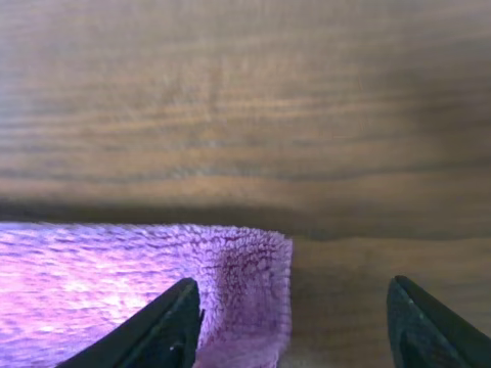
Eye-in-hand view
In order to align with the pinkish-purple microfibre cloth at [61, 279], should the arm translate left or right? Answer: Hmm, left.
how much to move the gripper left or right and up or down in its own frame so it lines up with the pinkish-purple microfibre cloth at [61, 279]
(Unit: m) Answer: Go 0.095 m to the left and 0.022 m down.
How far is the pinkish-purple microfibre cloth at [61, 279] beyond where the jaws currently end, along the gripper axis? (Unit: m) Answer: About 0.035 m.
